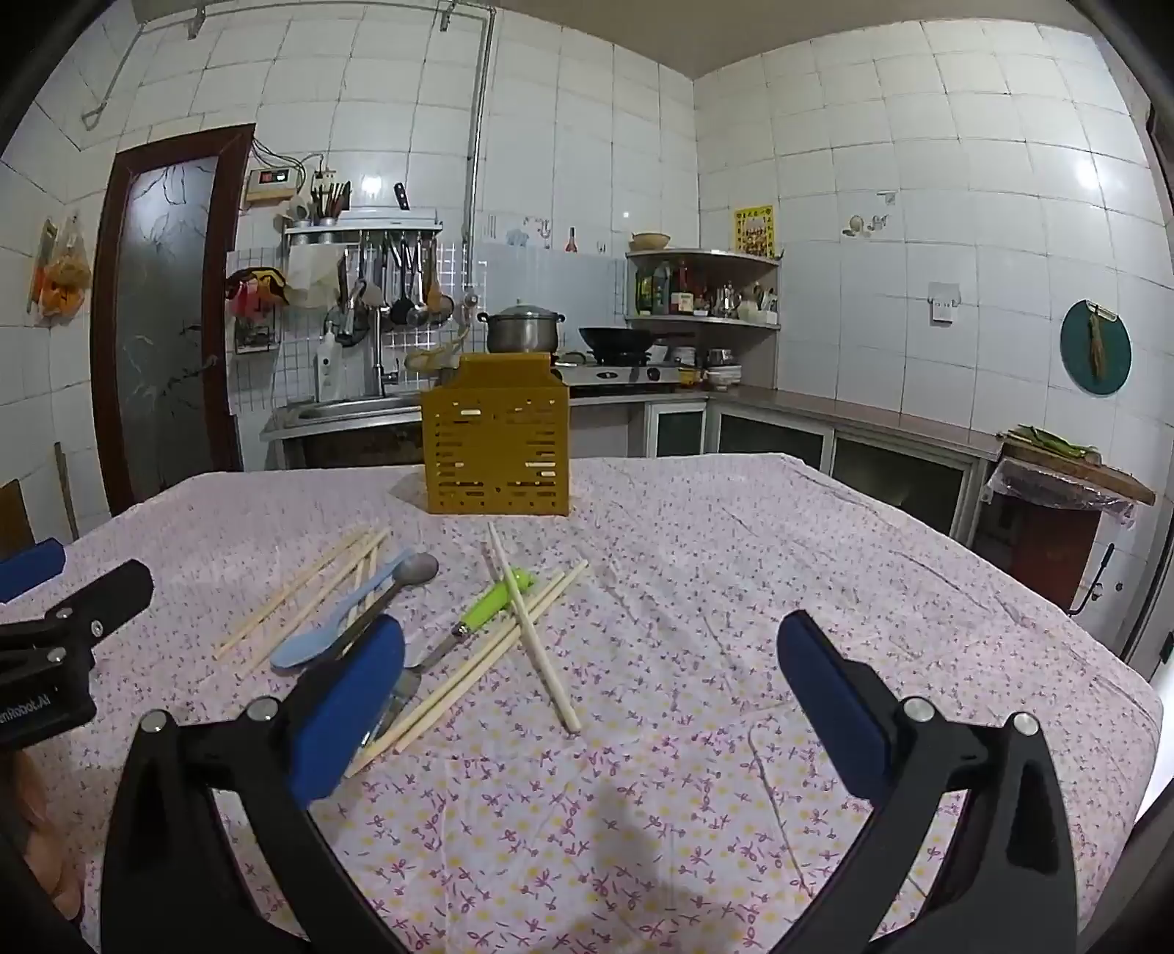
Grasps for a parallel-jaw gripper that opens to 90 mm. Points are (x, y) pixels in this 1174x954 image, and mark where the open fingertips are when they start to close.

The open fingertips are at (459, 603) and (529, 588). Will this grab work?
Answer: Yes

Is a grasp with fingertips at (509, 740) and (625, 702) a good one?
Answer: No

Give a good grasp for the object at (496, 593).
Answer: [[441, 604], [550, 591]]

